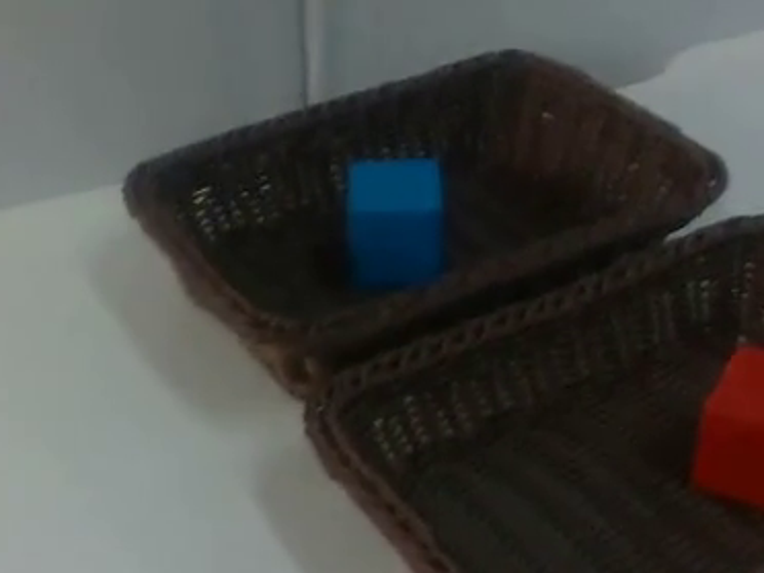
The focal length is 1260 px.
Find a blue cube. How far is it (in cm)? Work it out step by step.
Pixel: (395, 198)
Opposite edges: (348, 223), (442, 223)
Span in the image = 442 - 348 = 94 px
True span ~ 4.9 cm
Distance from the camera = focal length * true span / span in the image = 1260 * 4.9 / 94 = 65.7 cm
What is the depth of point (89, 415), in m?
0.650
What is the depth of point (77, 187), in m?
0.808
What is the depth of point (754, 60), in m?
0.905
